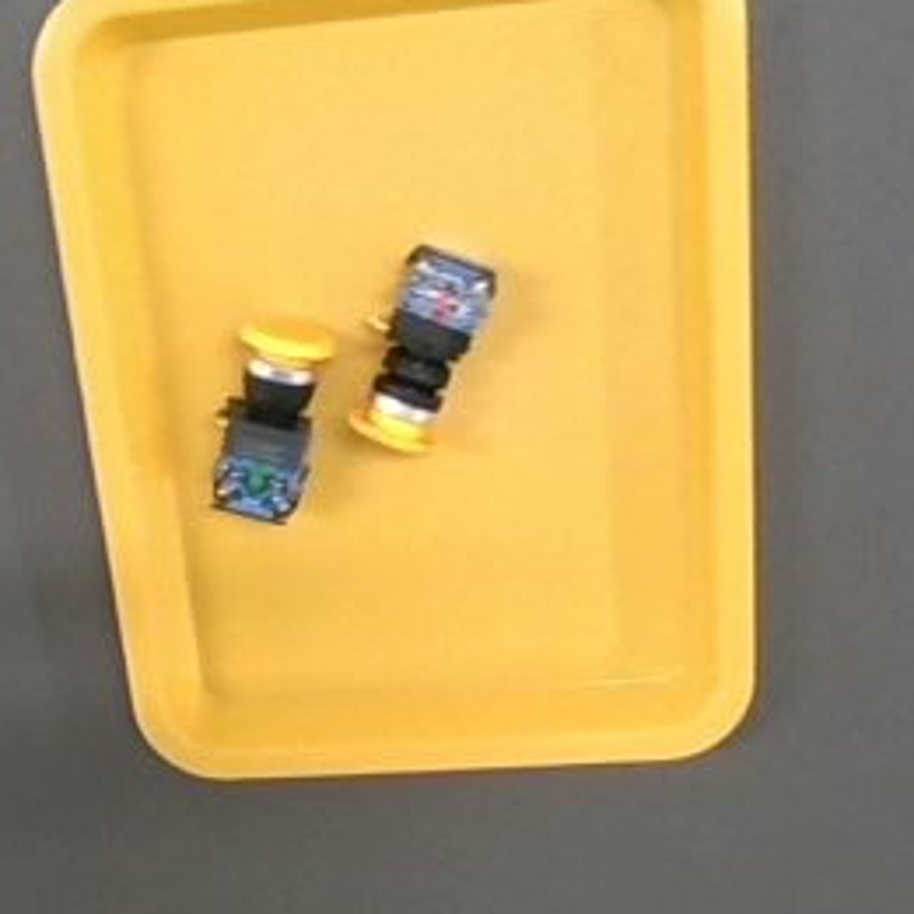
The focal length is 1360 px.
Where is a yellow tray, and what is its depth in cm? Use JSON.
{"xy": [516, 103], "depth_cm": 52.7}
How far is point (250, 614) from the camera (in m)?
0.60
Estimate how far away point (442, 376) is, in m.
0.54
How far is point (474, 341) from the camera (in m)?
0.56
